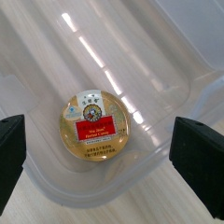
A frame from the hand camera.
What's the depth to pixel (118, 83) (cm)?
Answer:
Around 23.9 centimeters
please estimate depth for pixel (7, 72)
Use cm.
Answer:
Around 21.7 centimeters
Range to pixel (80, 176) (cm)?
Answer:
Around 21.4 centimeters
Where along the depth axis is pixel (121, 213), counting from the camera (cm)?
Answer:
Around 21.6 centimeters
